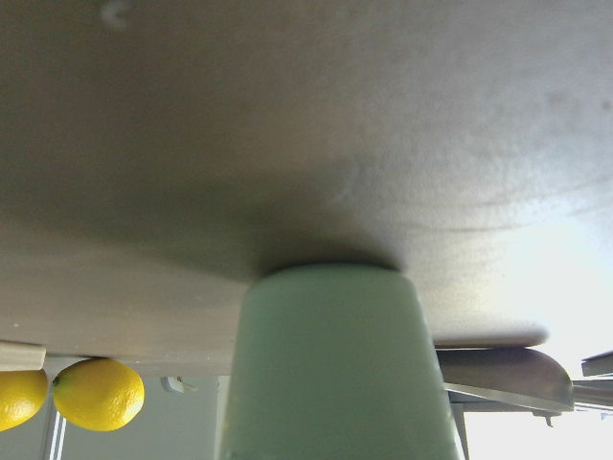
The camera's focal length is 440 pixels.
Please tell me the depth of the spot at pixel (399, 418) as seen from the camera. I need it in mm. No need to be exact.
98
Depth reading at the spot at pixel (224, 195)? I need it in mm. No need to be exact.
85
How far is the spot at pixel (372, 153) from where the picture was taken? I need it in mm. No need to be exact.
71
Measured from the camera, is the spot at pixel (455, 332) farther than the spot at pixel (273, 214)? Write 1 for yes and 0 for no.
1
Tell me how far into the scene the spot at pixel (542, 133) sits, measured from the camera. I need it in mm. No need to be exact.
65
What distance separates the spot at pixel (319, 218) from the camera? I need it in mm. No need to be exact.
97
